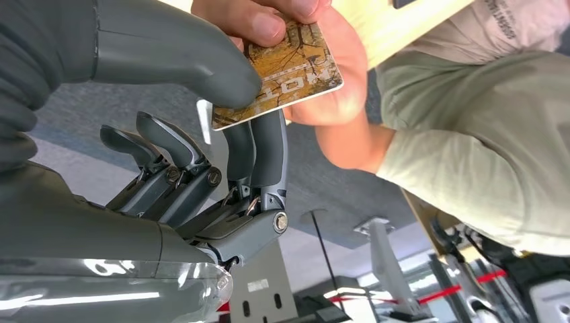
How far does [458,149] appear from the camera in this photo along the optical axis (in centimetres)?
39.5

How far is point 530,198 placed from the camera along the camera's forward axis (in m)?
0.378

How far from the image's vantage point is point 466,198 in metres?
0.396

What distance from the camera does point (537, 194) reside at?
377 millimetres

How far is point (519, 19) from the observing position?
483 mm

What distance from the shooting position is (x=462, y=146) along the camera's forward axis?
15.63 inches

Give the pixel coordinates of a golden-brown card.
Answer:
(285, 70)

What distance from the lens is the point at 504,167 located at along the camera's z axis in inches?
15.33

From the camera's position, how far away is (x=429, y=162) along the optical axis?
0.394m
